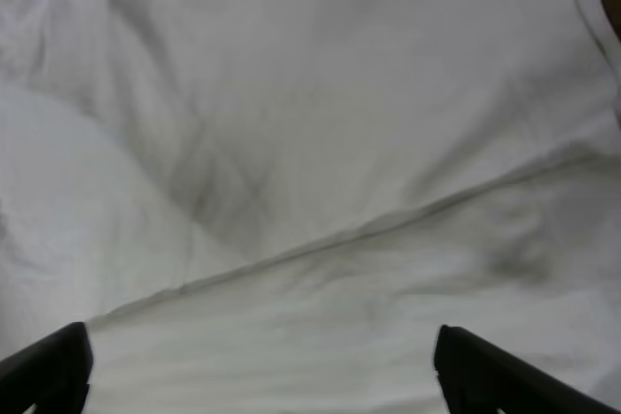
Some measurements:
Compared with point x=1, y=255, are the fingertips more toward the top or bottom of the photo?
Bottom.
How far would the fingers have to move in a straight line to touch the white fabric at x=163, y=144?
0.142 m.
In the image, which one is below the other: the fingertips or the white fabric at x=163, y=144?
The fingertips.
